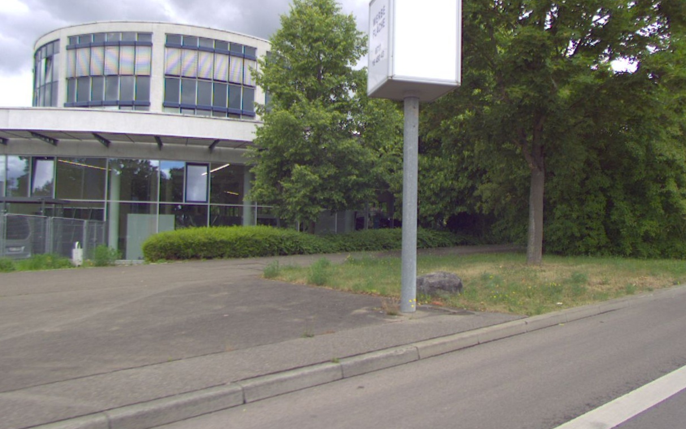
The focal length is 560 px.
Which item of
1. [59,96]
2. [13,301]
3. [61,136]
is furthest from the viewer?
[59,96]

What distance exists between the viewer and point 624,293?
9.12 m

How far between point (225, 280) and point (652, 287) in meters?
7.63

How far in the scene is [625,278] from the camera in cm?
1113

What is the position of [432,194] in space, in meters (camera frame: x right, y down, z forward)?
(3.64, -0.79, 22.96)

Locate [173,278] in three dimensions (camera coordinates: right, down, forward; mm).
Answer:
(-3373, 1216, 11155)

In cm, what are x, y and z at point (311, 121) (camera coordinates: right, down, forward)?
(-99, -283, 1773)

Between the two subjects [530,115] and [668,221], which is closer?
[530,115]

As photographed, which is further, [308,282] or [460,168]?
[460,168]

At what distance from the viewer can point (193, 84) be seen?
3354 cm

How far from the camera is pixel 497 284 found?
917 cm

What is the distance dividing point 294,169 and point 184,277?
700 cm

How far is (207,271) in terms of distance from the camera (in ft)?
40.9

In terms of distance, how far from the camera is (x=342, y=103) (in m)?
20.0

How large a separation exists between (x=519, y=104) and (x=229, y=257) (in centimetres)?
863

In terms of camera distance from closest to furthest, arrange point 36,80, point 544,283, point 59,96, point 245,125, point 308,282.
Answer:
1. point 544,283
2. point 308,282
3. point 245,125
4. point 59,96
5. point 36,80

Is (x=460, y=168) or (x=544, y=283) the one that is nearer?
(x=544, y=283)

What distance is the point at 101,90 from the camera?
33.0 m

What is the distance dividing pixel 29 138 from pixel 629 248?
73.8 feet

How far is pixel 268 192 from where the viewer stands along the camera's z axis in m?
19.4

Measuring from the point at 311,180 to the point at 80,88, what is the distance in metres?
22.4

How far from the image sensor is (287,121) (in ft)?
60.2

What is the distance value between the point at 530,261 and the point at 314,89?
37.0ft
